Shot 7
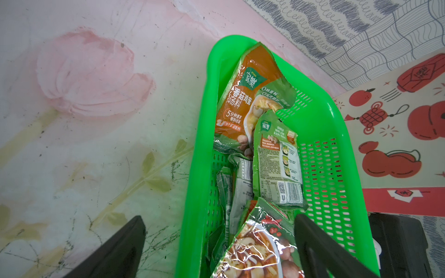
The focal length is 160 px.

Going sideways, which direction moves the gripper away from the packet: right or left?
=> Left.
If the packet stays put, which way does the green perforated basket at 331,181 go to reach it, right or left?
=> Left.
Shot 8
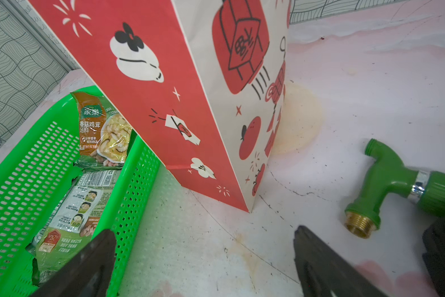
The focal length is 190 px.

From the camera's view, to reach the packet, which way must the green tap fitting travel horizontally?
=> Left.
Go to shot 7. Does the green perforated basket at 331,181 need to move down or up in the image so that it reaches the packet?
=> Up.
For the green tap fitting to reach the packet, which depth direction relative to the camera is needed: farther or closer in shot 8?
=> Farther.
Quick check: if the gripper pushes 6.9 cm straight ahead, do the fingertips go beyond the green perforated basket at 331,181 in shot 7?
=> No.
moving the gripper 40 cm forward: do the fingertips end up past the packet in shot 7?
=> Yes.
